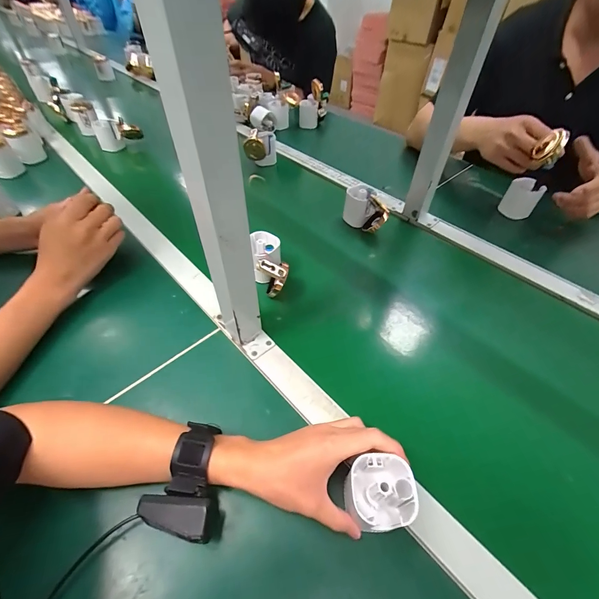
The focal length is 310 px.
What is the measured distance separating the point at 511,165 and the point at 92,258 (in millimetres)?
762

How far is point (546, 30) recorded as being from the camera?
758 mm

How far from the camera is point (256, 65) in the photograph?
1258 mm

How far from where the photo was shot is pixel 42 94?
44.49 inches

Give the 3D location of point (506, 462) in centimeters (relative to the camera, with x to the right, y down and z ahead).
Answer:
(27.7, 21.9, 41.1)

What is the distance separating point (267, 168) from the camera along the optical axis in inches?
32.17

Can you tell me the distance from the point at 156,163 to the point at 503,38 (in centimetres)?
95.7

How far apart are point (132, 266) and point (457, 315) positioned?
556 mm

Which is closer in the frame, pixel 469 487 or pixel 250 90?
pixel 469 487

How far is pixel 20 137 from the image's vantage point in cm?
75.6

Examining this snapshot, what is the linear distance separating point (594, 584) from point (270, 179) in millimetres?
880

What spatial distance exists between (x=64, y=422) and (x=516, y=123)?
31.87 inches

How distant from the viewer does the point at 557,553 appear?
352 millimetres

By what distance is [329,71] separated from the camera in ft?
4.07

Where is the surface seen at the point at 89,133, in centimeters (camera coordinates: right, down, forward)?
(-62.8, -49.4, 91.6)

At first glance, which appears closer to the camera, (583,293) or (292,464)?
(292,464)

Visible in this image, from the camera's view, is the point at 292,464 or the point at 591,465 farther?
the point at 591,465

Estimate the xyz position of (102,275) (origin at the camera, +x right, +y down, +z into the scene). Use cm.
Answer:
(-33.0, -4.0, 51.5)

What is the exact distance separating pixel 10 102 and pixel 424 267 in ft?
3.99

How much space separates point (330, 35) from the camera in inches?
42.06

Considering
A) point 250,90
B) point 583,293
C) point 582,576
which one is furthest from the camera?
point 250,90

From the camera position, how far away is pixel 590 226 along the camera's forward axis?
2.114 ft

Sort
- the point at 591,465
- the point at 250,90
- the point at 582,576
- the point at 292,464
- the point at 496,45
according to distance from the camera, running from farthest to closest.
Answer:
the point at 250,90
the point at 496,45
the point at 591,465
the point at 582,576
the point at 292,464
